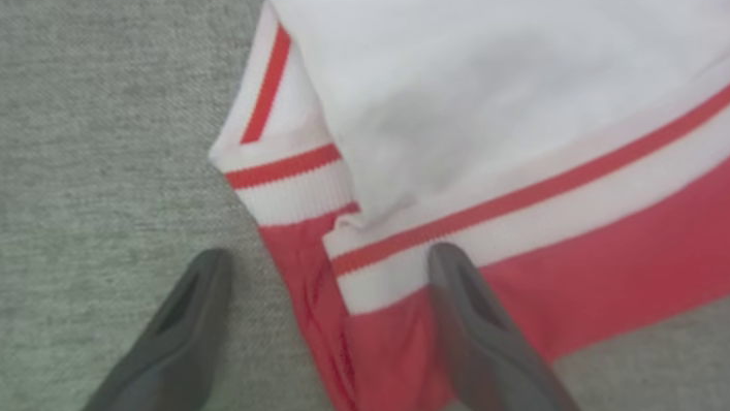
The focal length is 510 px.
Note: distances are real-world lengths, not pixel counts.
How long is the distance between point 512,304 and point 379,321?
0.088 feet

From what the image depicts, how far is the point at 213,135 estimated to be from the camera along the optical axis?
10.6cm

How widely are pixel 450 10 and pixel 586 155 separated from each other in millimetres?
42

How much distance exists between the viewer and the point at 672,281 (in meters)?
0.10

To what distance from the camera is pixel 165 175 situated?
0.340ft

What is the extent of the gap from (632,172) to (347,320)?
0.07 m

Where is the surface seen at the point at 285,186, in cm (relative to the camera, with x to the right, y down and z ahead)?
(-1.6, -0.4, 10.3)

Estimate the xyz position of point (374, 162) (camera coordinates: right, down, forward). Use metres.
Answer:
(0.002, -0.009, 0.101)

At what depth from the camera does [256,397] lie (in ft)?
0.32

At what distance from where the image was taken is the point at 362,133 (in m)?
0.10

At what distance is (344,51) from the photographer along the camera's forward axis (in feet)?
0.34

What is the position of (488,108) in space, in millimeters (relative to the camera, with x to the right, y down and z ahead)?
(26, -20, 106)

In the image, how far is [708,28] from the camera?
114 mm

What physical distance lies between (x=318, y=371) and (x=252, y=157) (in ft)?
0.15

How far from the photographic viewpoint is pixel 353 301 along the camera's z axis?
0.10 metres

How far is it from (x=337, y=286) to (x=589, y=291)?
0.05m

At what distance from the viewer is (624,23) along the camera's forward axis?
0.11m

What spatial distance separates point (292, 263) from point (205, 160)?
28 mm
